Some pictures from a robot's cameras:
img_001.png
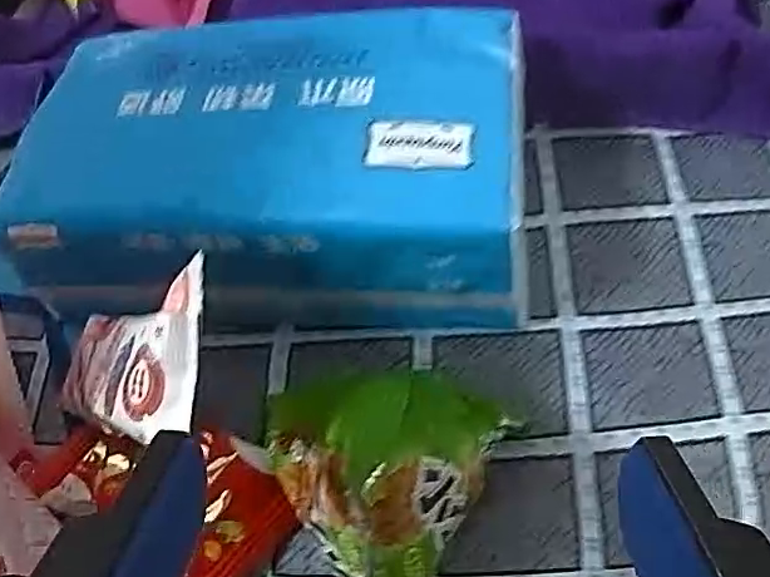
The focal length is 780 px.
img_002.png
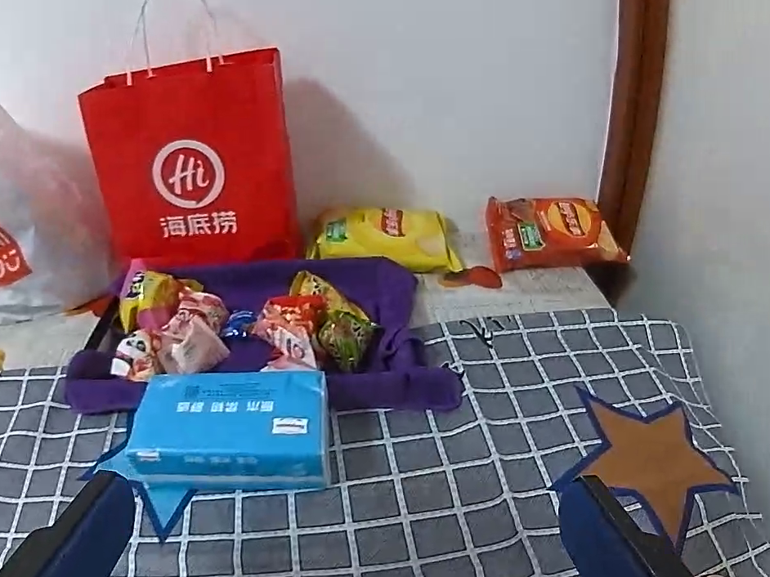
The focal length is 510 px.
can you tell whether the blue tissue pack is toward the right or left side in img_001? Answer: left
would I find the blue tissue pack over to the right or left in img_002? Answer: left
